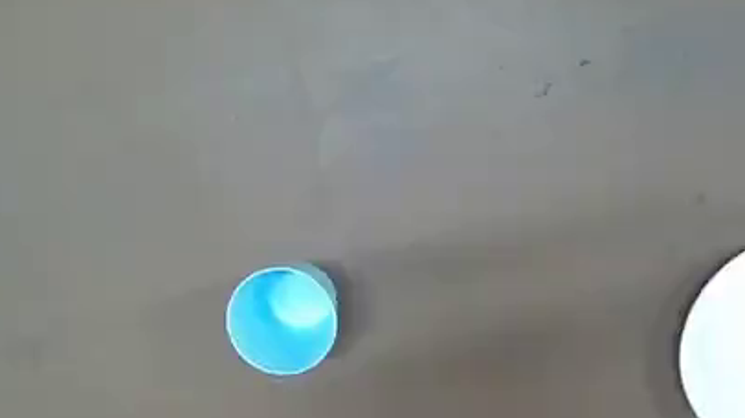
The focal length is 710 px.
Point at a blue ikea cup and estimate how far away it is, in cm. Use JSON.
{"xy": [283, 308], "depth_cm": 55.9}
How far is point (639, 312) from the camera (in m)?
0.567
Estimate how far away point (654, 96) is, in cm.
52.9
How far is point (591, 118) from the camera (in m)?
0.533
